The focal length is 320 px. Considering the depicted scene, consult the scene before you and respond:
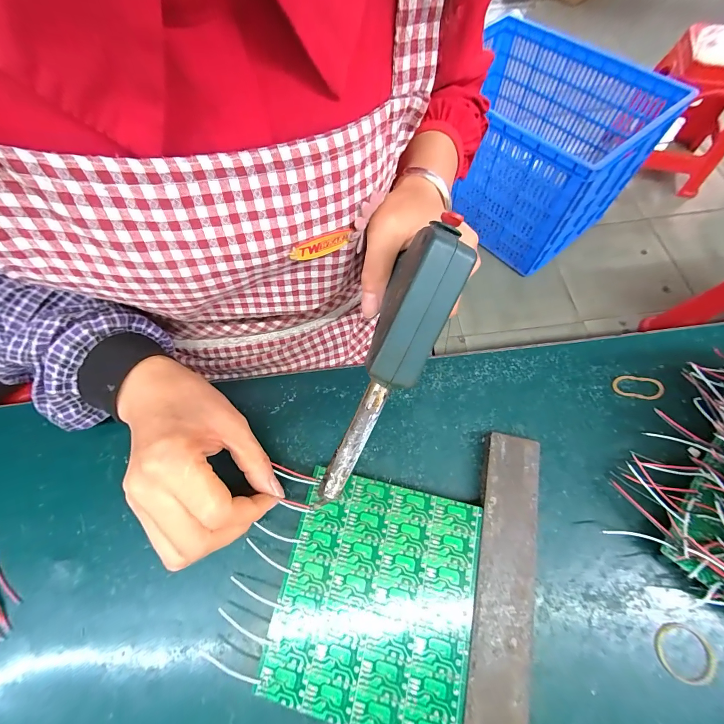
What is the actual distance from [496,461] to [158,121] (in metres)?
0.270

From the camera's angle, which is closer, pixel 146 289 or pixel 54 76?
pixel 54 76

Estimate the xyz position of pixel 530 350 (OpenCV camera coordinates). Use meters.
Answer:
(0.147, -0.010, 0.283)

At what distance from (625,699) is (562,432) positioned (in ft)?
0.511

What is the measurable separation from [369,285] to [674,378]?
0.838 feet

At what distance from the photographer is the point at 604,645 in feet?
0.657

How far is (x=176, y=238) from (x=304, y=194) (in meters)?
0.071

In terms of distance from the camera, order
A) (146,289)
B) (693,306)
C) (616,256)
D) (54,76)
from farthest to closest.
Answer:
(616,256) → (693,306) → (146,289) → (54,76)

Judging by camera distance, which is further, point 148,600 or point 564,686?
point 148,600

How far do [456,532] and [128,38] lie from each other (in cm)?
28.9

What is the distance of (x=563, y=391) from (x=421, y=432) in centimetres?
12.3

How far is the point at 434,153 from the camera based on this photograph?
0.931ft

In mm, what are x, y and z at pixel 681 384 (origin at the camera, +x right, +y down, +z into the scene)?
(251, 18, 254)

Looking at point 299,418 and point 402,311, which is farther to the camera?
point 299,418

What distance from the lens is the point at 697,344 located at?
266mm

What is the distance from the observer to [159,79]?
126mm

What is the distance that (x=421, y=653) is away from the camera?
0.630ft

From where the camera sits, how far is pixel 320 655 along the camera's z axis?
0.639ft

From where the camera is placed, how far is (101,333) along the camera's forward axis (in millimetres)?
230

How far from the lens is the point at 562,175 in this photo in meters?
0.880

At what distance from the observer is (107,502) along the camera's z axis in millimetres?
243

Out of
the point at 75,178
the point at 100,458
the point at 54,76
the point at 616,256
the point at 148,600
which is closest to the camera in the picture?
the point at 54,76

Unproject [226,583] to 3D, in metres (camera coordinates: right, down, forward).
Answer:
(-0.094, 0.152, 0.224)
